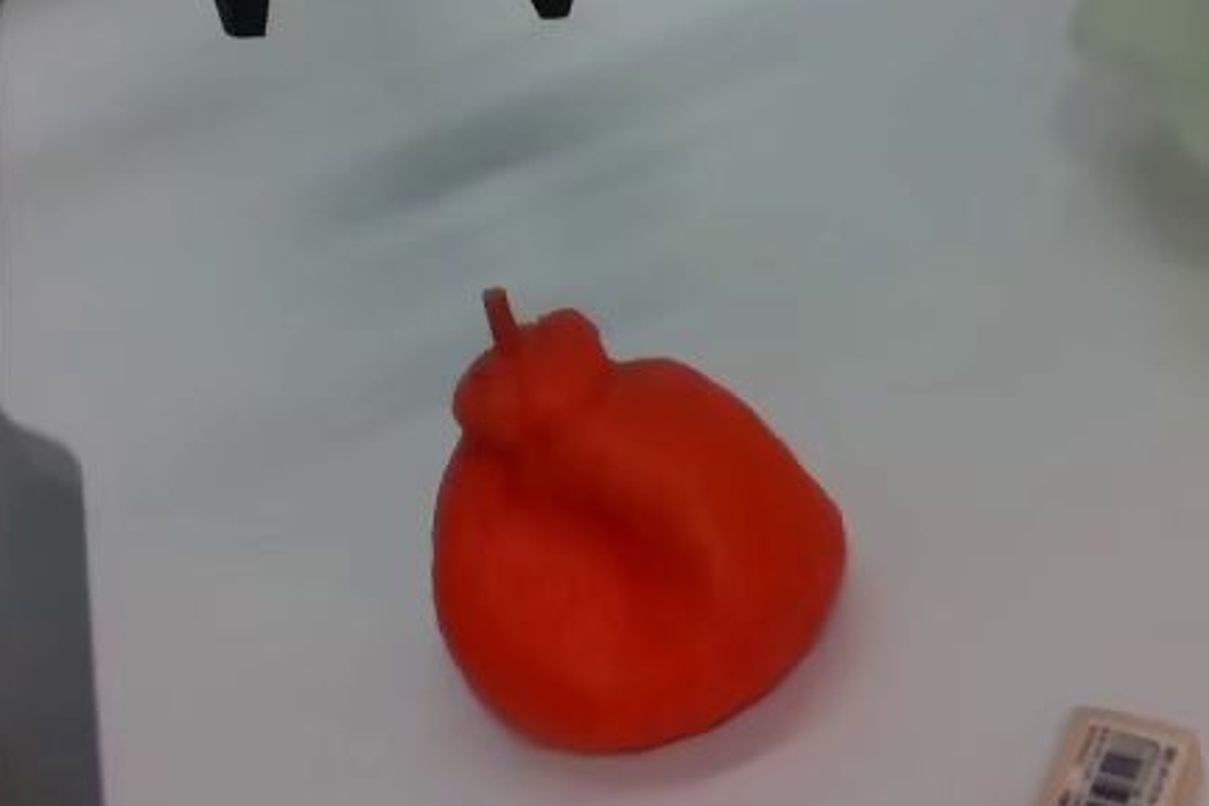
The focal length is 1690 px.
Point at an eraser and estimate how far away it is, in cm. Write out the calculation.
Pixel: (1126, 768)
Edges: (1056, 765), (1202, 765)
Apparent span = 1202 - 1056 = 146 px
Actual span ≈ 2.5 cm
Distance from the camera = focal length · actual span / apparent span = 1690 · 2.5 / 146 = 28.9 cm
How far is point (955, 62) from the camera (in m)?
0.543
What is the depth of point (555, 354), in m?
0.347
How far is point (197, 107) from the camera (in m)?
0.664
